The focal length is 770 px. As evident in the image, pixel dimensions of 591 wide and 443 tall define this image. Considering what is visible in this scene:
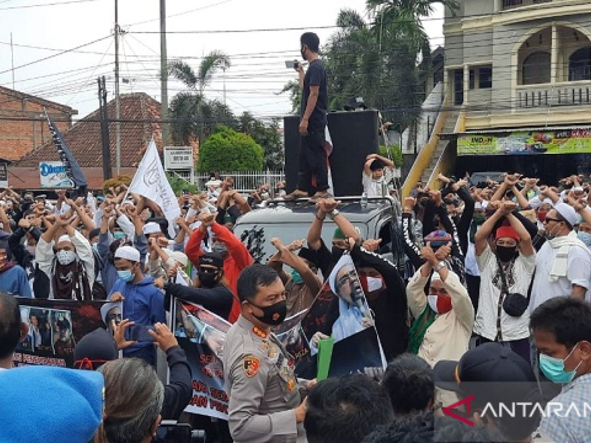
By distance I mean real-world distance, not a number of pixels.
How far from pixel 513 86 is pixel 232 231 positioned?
26.9 metres

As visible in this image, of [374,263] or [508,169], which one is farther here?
[508,169]

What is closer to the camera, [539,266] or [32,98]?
[539,266]

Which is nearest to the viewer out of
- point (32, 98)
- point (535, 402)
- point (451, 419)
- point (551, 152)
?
point (451, 419)

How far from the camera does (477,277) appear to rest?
6.47 m

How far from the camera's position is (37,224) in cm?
881

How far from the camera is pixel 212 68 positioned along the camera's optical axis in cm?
3508

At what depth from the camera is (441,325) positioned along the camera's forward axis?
17.7ft

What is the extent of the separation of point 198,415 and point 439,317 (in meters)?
1.84

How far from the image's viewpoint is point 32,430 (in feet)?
6.21

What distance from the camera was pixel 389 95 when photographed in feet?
111

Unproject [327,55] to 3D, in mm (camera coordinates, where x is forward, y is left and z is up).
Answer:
(35585, -1464, 7697)

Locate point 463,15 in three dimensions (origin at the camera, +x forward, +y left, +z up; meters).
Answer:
(33.60, -7.33, 8.99)

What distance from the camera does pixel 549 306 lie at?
312cm

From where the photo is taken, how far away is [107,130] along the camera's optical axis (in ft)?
92.7

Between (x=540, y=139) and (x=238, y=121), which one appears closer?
(x=540, y=139)

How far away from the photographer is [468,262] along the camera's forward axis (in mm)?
6583

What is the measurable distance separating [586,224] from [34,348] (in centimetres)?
494

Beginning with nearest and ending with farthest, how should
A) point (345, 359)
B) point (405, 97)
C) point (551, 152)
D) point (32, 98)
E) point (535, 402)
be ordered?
point (535, 402), point (345, 359), point (551, 152), point (405, 97), point (32, 98)

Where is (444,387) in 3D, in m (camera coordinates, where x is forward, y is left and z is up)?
(3.38, -0.65, -0.73)

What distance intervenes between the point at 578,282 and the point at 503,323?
635 mm

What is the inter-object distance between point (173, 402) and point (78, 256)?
4130 mm

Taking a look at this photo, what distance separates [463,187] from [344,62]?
2823 centimetres
